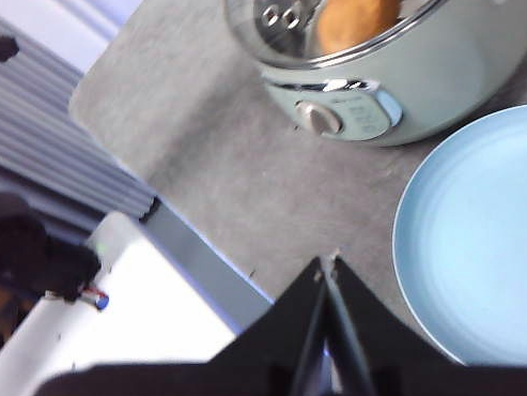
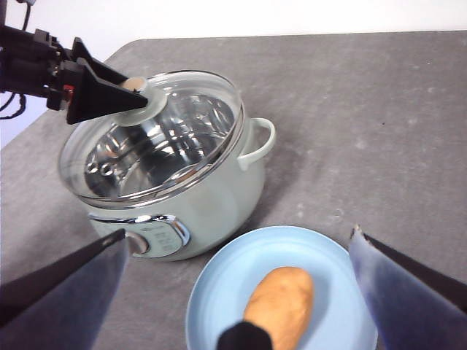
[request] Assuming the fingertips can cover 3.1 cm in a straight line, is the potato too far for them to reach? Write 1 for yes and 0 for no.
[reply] 1
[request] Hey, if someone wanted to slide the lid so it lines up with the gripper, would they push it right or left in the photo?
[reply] right
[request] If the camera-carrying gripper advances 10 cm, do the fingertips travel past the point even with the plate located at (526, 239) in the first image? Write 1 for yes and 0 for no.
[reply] 0
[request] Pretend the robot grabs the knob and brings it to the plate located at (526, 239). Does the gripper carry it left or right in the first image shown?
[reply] right
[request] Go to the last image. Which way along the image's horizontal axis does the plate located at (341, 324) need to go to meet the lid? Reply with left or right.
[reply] left
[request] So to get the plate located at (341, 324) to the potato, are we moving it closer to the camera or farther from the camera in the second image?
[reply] farther
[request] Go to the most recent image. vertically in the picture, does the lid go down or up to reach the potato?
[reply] down
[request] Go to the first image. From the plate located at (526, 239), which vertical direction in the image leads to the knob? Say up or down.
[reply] up
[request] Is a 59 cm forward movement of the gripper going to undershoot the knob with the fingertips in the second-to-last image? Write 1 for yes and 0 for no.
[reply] 0
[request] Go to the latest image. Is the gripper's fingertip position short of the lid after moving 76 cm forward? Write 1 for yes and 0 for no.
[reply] 0
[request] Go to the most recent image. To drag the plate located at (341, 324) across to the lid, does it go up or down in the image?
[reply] up
